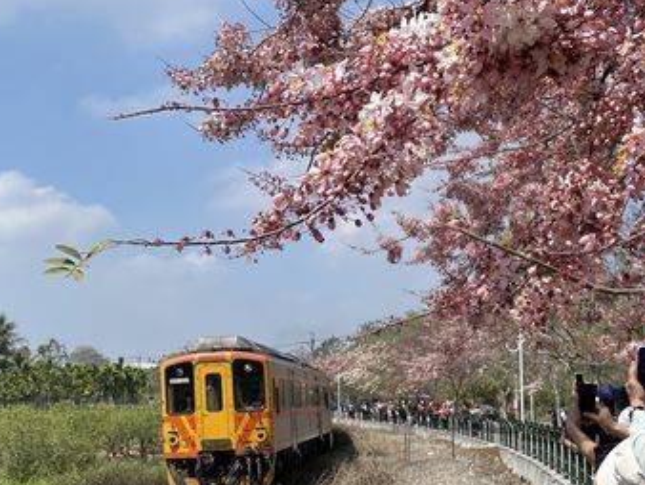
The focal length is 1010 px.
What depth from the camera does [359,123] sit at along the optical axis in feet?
10.2

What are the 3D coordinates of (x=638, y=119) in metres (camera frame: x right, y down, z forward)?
(1.17, -0.46, 3.75)

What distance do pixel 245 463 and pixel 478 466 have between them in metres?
5.56

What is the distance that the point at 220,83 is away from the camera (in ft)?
23.5

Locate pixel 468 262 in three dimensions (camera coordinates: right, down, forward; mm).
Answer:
(1097, 148, 7606)

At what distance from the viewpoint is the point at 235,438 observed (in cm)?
1710

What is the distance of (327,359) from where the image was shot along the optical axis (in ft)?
137

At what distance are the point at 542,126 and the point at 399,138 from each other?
515cm

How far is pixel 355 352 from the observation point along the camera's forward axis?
3823 centimetres

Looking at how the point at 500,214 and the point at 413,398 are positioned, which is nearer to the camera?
the point at 500,214

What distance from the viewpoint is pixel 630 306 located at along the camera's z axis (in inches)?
451

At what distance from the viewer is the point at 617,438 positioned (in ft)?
17.9

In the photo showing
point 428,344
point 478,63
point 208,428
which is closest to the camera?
point 478,63

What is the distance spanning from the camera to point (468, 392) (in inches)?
2041

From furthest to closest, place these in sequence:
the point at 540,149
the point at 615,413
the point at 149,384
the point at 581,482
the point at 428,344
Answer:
the point at 149,384, the point at 428,344, the point at 581,482, the point at 540,149, the point at 615,413

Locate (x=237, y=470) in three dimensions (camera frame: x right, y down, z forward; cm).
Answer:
(-146, 392, 1745)

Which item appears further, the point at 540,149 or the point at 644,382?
the point at 540,149

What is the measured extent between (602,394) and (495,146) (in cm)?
367

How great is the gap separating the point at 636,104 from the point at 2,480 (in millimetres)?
18561

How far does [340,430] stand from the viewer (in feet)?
123

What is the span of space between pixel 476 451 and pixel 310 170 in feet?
77.7

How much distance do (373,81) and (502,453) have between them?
20354mm

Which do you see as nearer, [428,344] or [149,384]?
[428,344]
